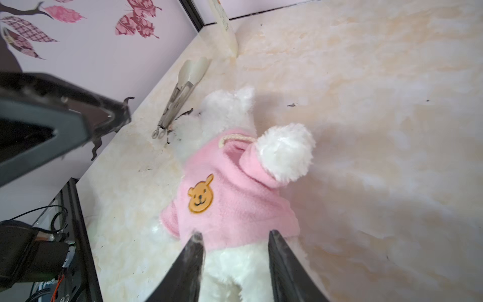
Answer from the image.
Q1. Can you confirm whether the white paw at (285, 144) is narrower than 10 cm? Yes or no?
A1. yes

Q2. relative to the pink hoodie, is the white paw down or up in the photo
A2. up

